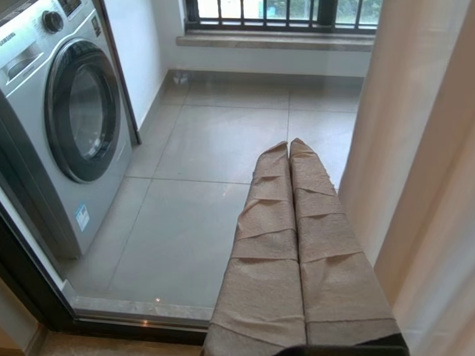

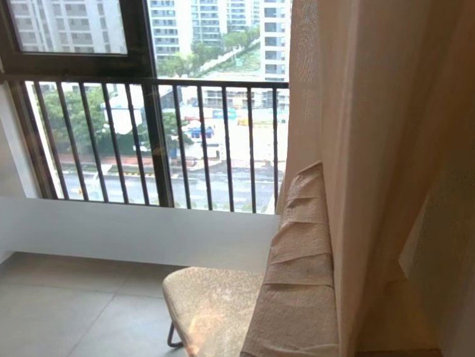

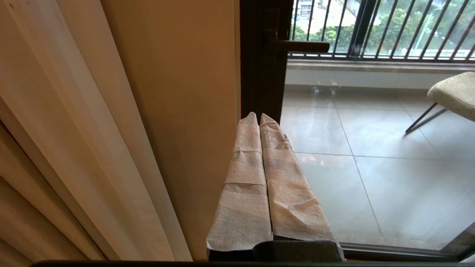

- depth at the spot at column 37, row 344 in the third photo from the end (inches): 44
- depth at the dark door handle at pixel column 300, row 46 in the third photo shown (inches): 17
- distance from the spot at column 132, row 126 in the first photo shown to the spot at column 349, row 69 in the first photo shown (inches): 40
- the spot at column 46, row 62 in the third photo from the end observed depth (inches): 40
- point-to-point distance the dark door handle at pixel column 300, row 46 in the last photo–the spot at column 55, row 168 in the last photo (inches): 19
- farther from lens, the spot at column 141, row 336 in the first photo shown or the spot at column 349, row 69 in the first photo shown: spot at column 349, row 69 in the first photo shown
